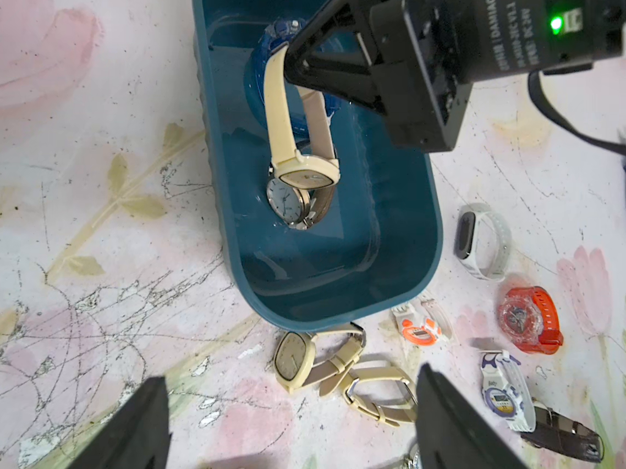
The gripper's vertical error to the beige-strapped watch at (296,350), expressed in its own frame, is 12.4 centimetres down.
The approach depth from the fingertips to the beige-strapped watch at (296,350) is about 12.0 centimetres.
